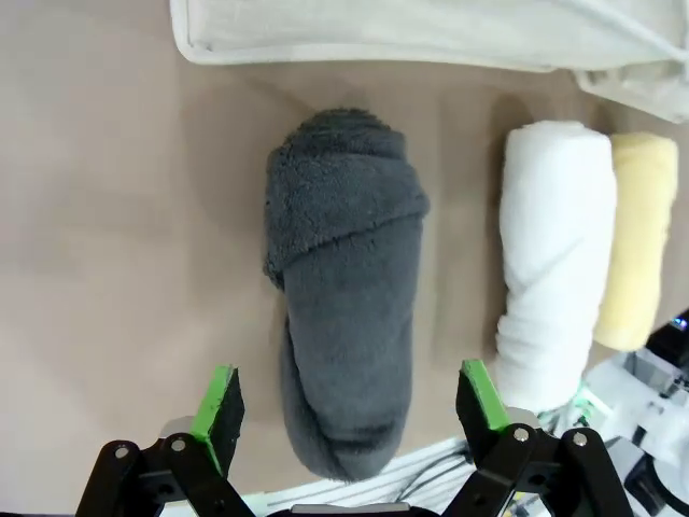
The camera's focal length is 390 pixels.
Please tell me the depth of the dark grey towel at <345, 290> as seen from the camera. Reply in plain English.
The dark grey towel at <345, 290> has a depth from the camera of 17.5 centimeters.

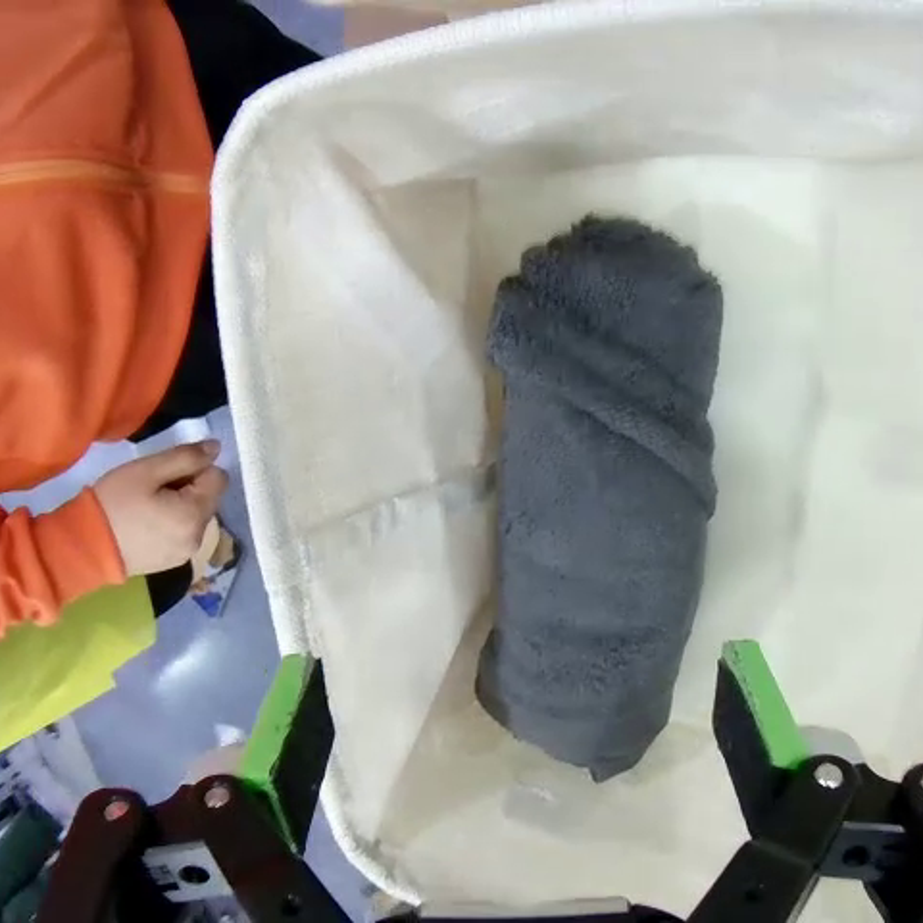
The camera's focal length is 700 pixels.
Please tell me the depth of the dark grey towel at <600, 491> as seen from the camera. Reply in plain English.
The dark grey towel at <600, 491> has a depth from the camera of 21.1 centimeters.

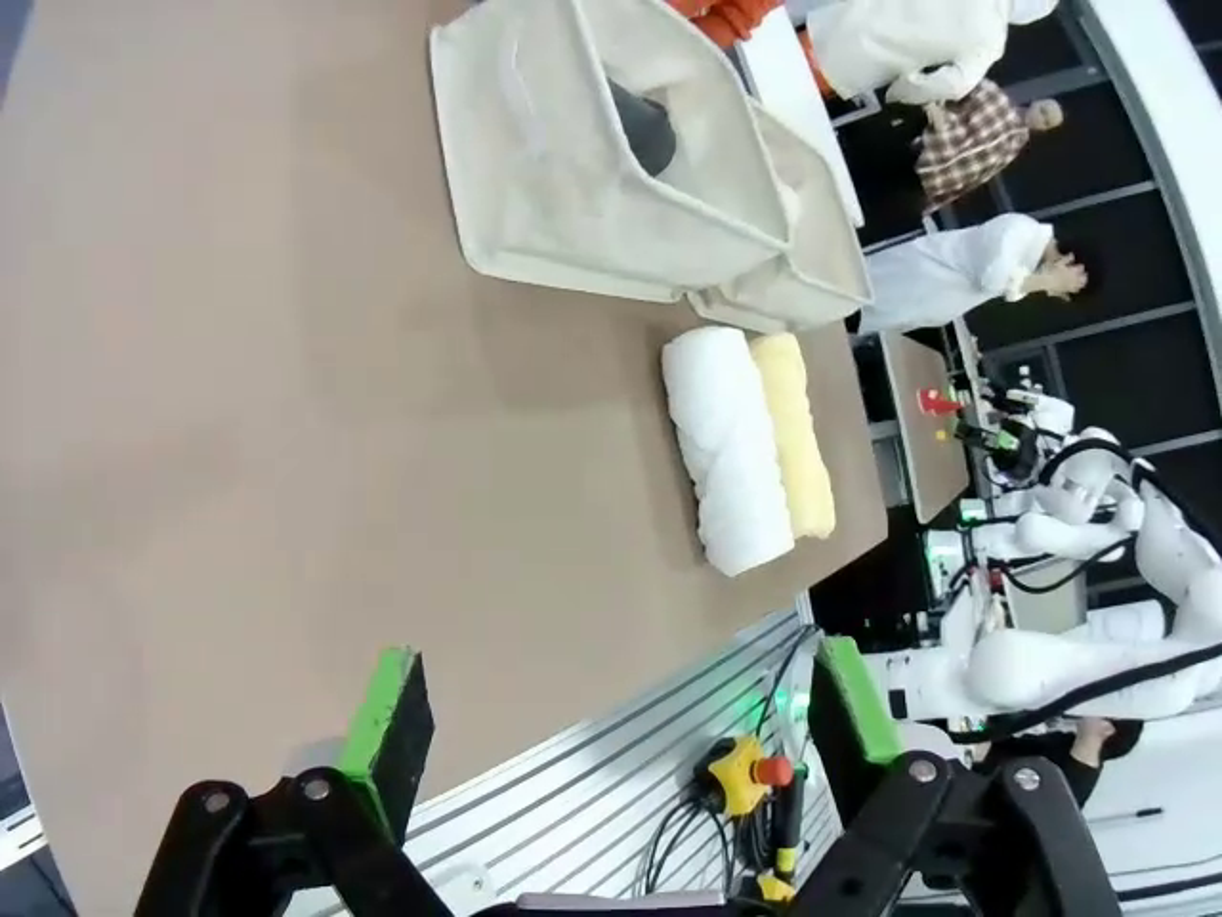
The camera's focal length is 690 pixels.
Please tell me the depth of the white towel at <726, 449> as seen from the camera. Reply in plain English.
The white towel at <726, 449> has a depth from the camera of 57.2 centimeters.

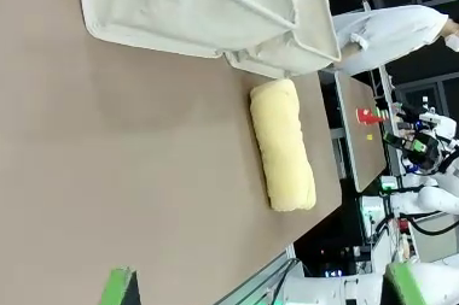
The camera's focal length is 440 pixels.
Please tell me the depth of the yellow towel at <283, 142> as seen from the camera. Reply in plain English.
The yellow towel at <283, 142> has a depth from the camera of 68.9 centimeters.

